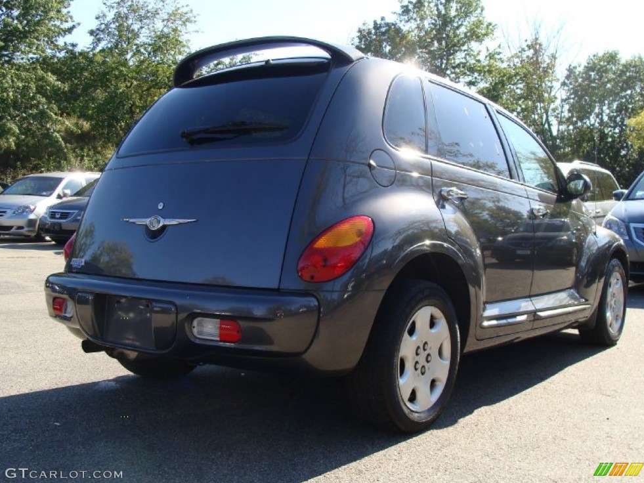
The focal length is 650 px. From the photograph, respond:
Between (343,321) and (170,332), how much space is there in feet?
2.41

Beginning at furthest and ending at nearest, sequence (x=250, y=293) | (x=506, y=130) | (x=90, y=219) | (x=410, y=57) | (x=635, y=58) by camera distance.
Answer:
(x=635, y=58), (x=410, y=57), (x=506, y=130), (x=90, y=219), (x=250, y=293)

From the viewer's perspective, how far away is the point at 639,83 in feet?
194

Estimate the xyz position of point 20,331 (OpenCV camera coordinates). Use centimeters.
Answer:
(-248, 74, 536)

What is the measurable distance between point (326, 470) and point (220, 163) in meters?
1.44

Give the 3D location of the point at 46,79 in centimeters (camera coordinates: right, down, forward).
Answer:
(-1269, -746, 3006)

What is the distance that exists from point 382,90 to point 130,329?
1.65 m

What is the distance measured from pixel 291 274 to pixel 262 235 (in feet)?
0.74

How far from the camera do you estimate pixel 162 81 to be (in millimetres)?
29541

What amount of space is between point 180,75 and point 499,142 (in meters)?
2.07

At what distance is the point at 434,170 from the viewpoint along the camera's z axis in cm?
335

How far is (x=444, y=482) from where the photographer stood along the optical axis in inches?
104

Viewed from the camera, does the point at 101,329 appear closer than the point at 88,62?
Yes

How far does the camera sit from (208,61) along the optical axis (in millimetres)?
3922

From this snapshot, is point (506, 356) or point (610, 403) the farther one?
point (506, 356)

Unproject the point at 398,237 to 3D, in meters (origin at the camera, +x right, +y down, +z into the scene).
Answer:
(0.34, -0.02, 2.90)

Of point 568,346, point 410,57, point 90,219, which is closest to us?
point 90,219

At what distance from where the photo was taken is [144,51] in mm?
30578

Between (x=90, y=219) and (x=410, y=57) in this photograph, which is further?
(x=410, y=57)

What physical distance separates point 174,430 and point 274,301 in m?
1.03

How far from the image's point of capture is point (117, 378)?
4.07 meters

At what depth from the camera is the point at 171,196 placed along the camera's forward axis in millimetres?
3031

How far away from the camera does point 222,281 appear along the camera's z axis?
9.04 ft
